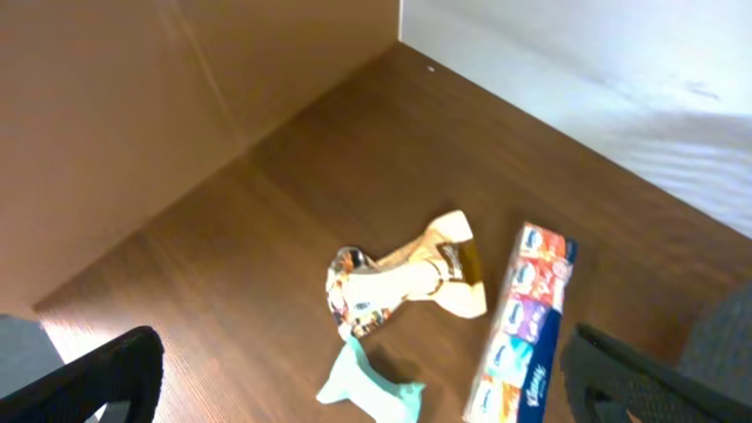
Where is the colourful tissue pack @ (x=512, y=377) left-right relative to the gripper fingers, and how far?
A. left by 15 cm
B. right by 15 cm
B.
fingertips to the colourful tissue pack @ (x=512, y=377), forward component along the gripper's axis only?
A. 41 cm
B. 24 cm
B.
